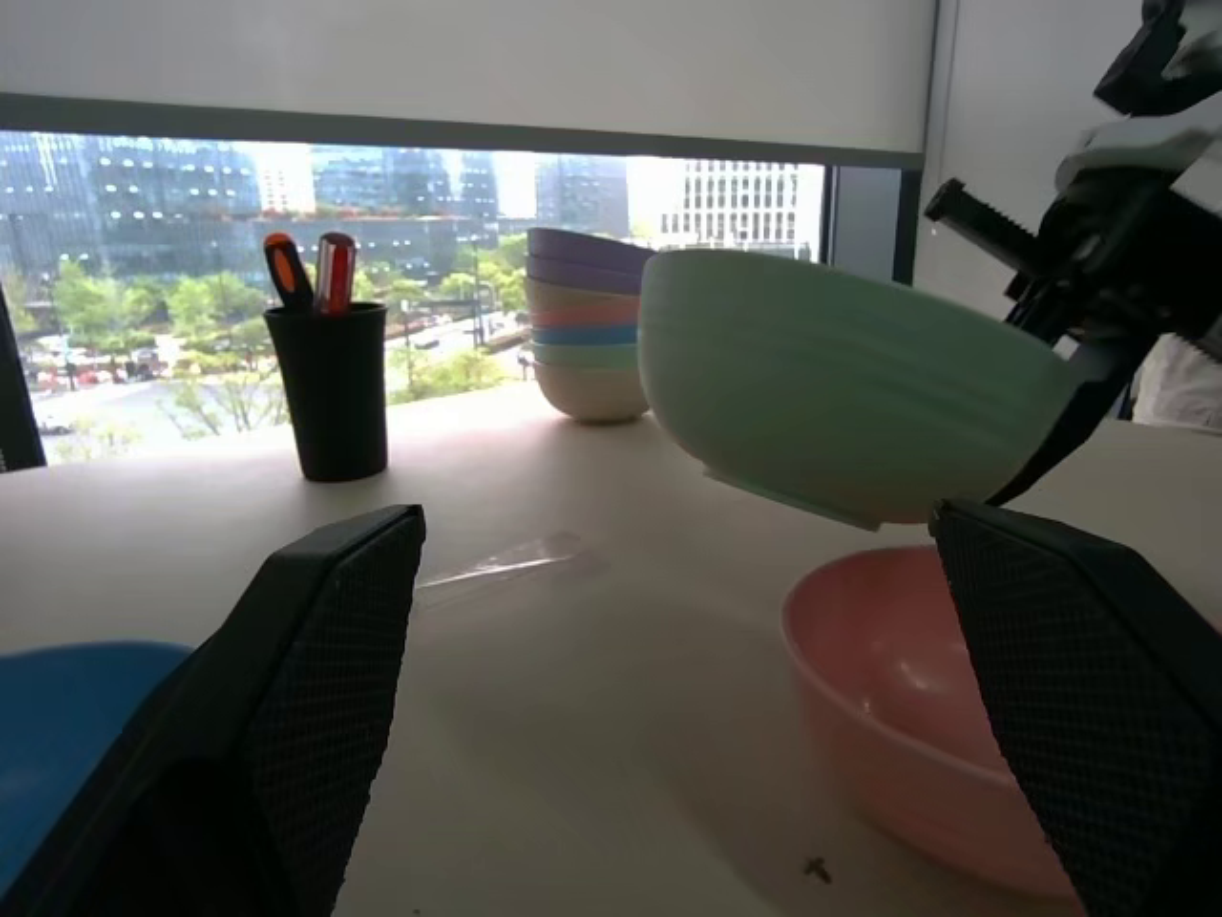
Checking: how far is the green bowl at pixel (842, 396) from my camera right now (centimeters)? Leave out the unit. 22.6
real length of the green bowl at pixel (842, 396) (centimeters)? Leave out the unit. 13.5
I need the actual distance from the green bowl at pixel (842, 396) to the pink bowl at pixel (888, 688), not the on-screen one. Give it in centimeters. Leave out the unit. 10.9
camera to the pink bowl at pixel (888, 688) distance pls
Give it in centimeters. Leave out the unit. 26.3
